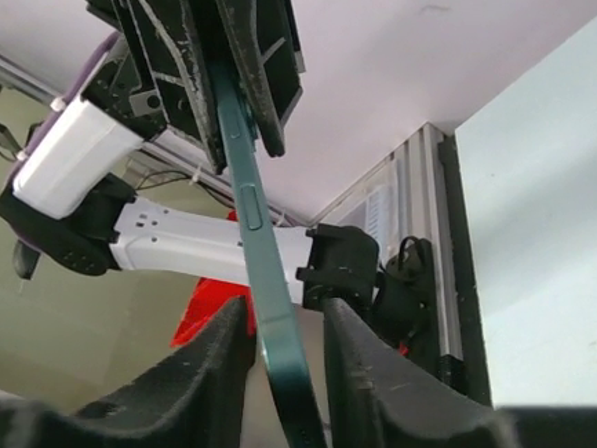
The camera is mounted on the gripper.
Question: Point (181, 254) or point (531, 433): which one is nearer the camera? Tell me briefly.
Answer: The closer one is point (531, 433).

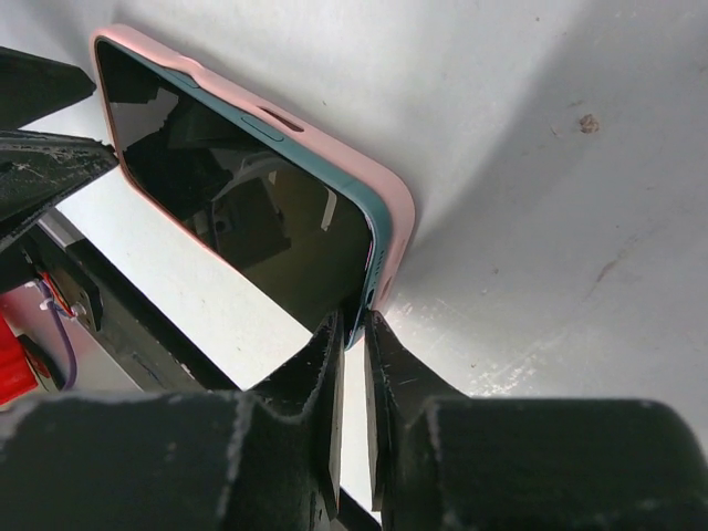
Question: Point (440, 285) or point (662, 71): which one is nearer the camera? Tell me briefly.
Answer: The closer one is point (662, 71).

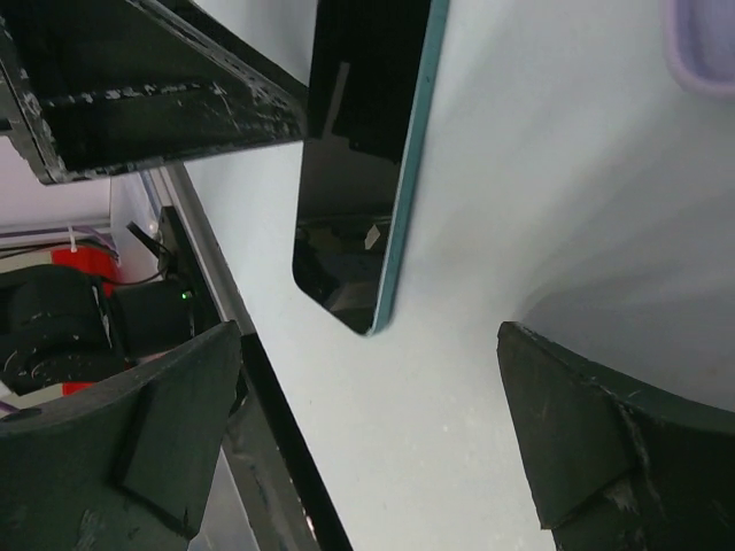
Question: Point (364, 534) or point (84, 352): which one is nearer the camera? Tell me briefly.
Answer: The closer one is point (364, 534).

